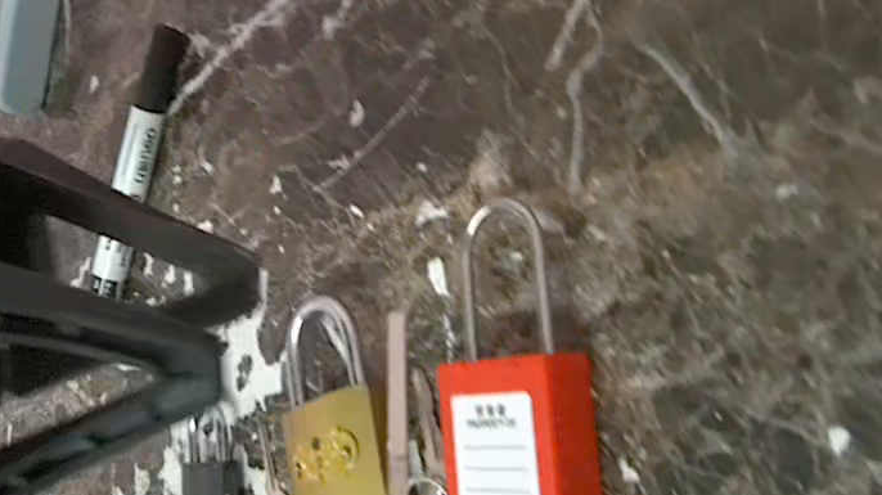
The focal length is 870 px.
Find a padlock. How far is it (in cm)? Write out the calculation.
Pixel: (514, 403)
Edges: (437, 385), (591, 373)
Size in pixels = √((591 − 437)² + (385 − 373)²) = 154 px
Actual size ≈ 4.2 cm
Distance from the camera = focal length × actual size / size in pixels = 870 × 4.2 / 154 = 23.7 cm
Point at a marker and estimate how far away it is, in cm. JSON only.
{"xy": [162, 59], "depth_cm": 40.1}
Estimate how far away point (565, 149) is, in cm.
24.1
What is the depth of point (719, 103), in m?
0.209
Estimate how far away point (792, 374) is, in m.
0.189
